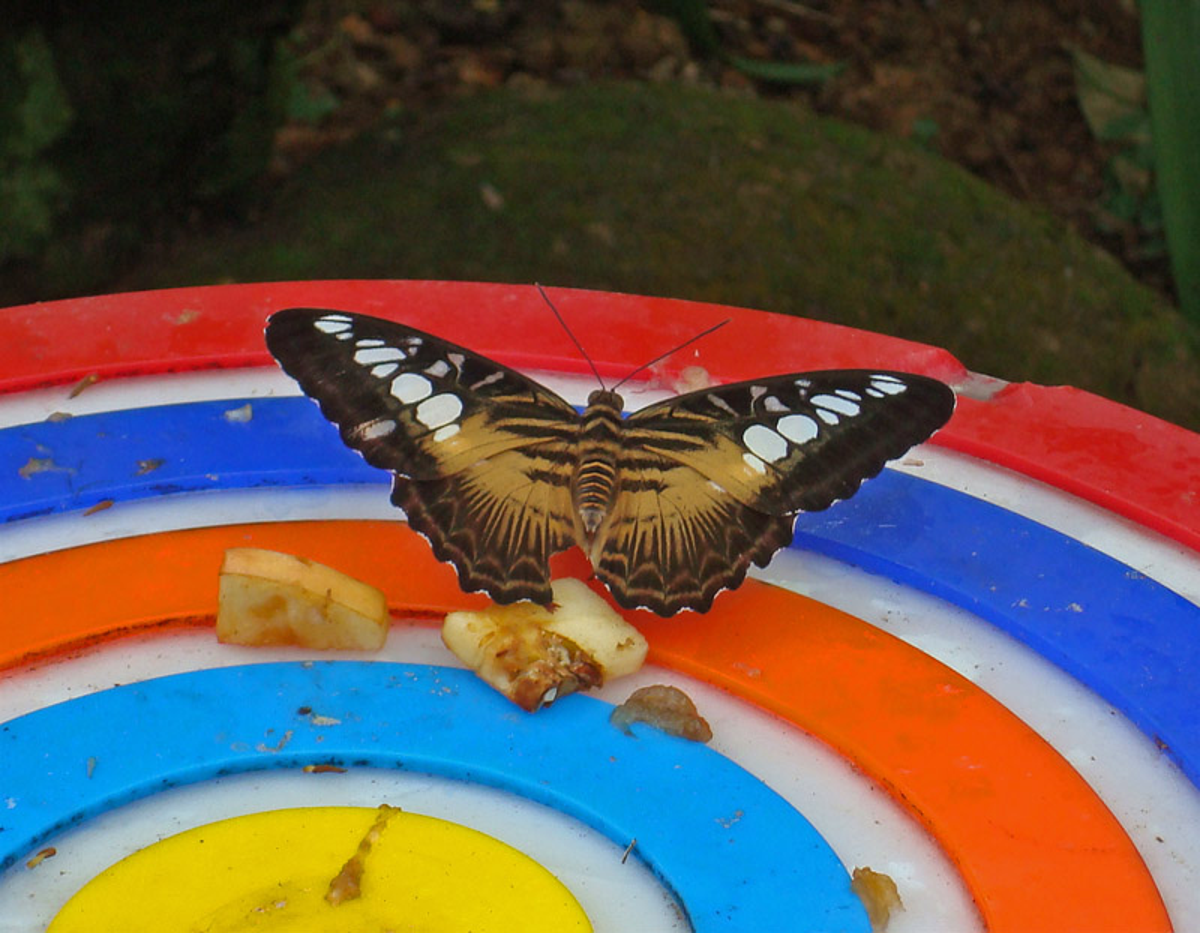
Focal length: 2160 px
How big is the butterfly at pixel (602, 458) along its longest side? Answer: ~78 mm.
Please, the length of the small fruit crumb at pixel (663, 713)? Answer: ~11 mm.
If I'm looking through this camera, how far away is the fruit chunk at pixel (546, 645)? Answer: ~241 mm.
